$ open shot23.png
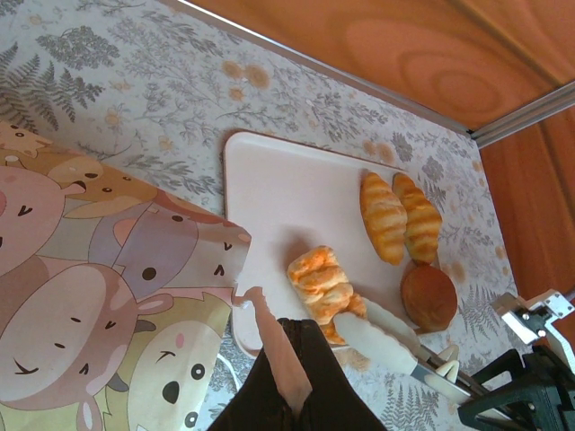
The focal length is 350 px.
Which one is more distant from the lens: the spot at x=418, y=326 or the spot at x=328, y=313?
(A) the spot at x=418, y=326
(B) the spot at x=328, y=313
A
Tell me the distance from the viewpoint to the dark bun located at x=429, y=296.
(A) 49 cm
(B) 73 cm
A
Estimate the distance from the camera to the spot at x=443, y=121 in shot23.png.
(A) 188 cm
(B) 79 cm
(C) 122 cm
B
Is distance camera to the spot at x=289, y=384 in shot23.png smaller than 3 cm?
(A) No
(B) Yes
A
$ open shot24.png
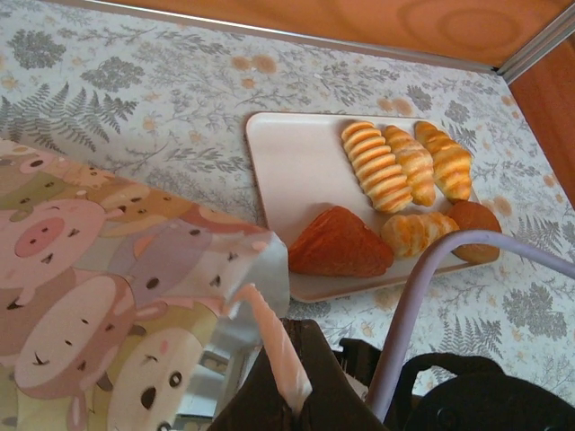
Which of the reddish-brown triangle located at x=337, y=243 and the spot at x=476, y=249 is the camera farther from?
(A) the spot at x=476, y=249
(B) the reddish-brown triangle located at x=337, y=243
A
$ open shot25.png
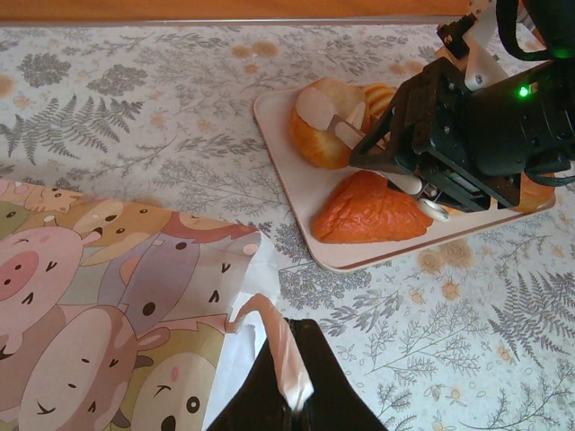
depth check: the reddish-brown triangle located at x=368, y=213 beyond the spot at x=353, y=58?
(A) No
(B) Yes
A
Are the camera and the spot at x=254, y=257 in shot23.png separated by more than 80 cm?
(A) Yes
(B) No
B
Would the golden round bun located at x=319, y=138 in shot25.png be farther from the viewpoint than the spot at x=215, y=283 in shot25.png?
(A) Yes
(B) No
A
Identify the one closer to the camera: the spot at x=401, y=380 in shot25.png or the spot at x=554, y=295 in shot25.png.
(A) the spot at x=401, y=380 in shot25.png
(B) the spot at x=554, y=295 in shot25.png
A
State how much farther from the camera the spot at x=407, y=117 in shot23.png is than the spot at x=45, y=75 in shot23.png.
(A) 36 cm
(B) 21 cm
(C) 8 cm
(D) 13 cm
A
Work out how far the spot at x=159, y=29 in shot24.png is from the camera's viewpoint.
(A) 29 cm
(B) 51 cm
B
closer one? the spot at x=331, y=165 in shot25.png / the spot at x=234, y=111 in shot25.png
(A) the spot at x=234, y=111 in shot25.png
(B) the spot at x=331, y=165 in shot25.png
B
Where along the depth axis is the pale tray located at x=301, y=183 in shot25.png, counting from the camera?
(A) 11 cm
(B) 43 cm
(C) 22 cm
B
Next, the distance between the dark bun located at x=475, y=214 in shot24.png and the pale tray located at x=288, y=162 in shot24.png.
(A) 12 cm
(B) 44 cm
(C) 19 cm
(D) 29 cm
D
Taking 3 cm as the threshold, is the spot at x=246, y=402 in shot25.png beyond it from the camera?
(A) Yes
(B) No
A
